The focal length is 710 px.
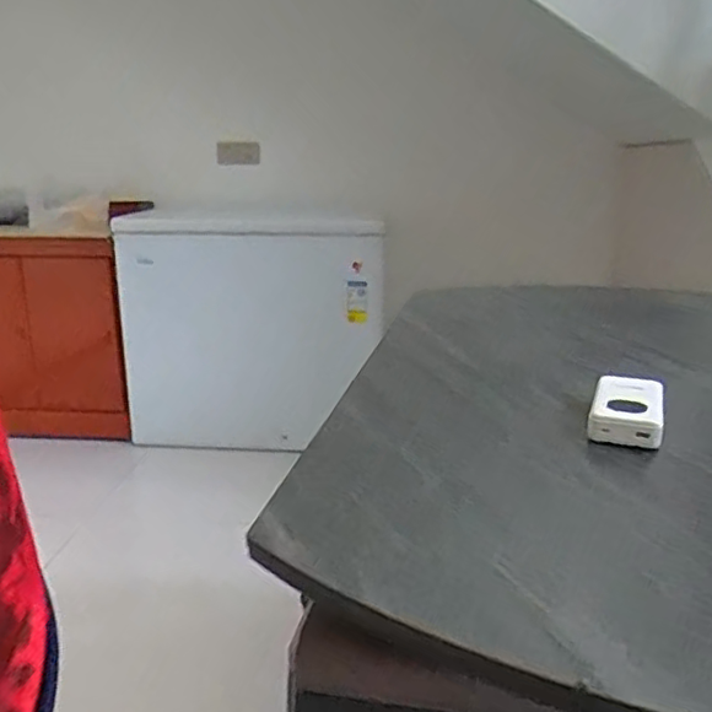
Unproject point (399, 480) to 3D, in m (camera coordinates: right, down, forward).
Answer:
(0.038, 0.110, 0.626)

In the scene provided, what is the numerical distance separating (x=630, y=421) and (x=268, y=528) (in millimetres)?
371

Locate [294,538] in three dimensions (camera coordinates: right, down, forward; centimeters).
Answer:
(-4.6, 13.6, 52.9)

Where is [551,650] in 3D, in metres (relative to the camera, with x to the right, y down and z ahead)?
(0.113, 0.170, 0.412)

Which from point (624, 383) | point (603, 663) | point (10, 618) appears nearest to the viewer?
point (10, 618)

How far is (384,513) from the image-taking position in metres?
0.566

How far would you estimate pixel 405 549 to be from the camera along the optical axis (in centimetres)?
51.5

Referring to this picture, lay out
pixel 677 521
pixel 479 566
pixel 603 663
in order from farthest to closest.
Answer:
pixel 677 521 → pixel 479 566 → pixel 603 663

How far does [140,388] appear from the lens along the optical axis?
2456 millimetres

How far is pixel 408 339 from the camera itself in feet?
3.573

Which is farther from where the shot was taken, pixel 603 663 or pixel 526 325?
pixel 526 325

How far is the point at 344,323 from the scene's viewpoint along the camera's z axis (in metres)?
2.336

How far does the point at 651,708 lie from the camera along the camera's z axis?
366 millimetres

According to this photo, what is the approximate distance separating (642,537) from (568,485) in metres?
0.101

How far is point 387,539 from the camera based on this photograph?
532mm

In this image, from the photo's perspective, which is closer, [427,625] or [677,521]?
[427,625]

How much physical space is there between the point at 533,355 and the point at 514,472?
0.389 metres

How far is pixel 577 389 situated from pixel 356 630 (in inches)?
17.59

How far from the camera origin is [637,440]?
681mm

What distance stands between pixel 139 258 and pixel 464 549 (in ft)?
7.071

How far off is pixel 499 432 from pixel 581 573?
0.817 ft

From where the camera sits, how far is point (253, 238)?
2.509 m

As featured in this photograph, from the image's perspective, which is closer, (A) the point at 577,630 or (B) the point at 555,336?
(A) the point at 577,630
